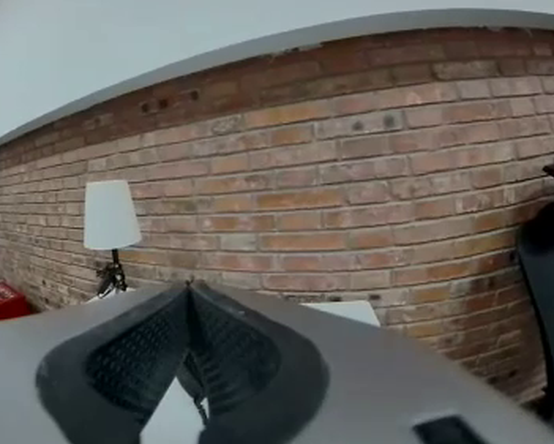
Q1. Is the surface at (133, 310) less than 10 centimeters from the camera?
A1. Yes.

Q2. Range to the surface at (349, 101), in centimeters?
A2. 59.5 centimeters.

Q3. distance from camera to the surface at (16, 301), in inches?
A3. 31.1 inches.

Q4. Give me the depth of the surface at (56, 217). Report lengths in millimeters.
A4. 785 millimeters.

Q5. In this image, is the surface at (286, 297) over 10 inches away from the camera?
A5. Yes.

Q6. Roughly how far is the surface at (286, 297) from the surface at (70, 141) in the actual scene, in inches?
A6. 40.3 inches.

